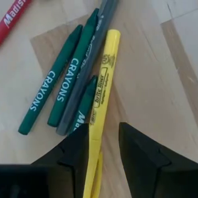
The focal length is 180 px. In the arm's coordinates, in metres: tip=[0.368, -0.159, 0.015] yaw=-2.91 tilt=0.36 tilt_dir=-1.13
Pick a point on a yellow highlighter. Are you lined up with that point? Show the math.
Yellow highlighter: pixel (98, 93)
Spot straight below the gripper: (104, 128)
Error right in the picture ≈ -0.004 m
Error up in the picture ≈ 0.023 m
Picture right, in the arm's axes = (cos(yaw), sin(yaw)) = (cos(-2.91), sin(-2.91)) = (-0.973, -0.230)
Picture up, in the arm's axes = (-sin(yaw), cos(yaw)) = (0.230, -0.973)
Move = error right * picture right + error up * picture up = -0.004 * (-0.973, -0.230) + 0.023 * (0.230, -0.973) = (0.009, -0.021) m
Goal = tip + move = (0.368, -0.159) + (0.009, -0.021) = (0.377, -0.180) m
Length of the move = sqrt(0.009^2 + (-0.021)^2) = 0.023 m
Lined up (within 0.02 m)? 0.023 >= 0.02, so no
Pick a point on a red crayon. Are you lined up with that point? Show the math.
Red crayon: pixel (5, 25)
Spot straight below the gripper: (104, 128)
Error right in the picture ≈ -0.071 m
Error up in the picture ≈ 0.074 m
Picture right, in the arm's axes = (cos(yaw), sin(yaw)) = (cos(-2.91), sin(-2.91)) = (-0.973, -0.230)
Picture up, in the arm's axes = (-sin(yaw), cos(yaw)) = (0.230, -0.973)
Move = error right * picture right + error up * picture up = -0.071 * (-0.973, -0.230) + 0.074 * (0.230, -0.973) = (0.086, -0.056) m
Goal = tip + move = (0.368, -0.159) + (0.086, -0.056) = (0.454, -0.215) m
Length of the move = sqrt(0.086^2 + (-0.056)^2) = 0.103 m
Lined up (within 0.02 m)? 0.103 >= 0.02, so no
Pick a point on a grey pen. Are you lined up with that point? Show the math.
Grey pen: pixel (87, 71)
Spot straight below the gripper: (104, 128)
Error right in the picture ≈ -0.011 m
Error up in the picture ≈ 0.040 m
Picture right, in the arm's axes = (cos(yaw), sin(yaw)) = (cos(-2.91), sin(-2.91)) = (-0.973, -0.230)
Picture up, in the arm's axes = (-sin(yaw), cos(yaw)) = (0.230, -0.973)
Move = error right * picture right + error up * picture up = -0.011 * (-0.973, -0.230) + 0.040 * (0.230, -0.973) = (0.020, -0.036) m
Goal = tip + move = (0.368, -0.159) + (0.020, -0.036) = (0.388, -0.195) m
Length of the move = sqrt(0.020^2 + (-0.036)^2) = 0.041 m
Lined up (within 0.02 m)? 0.041 >= 0.02, so no
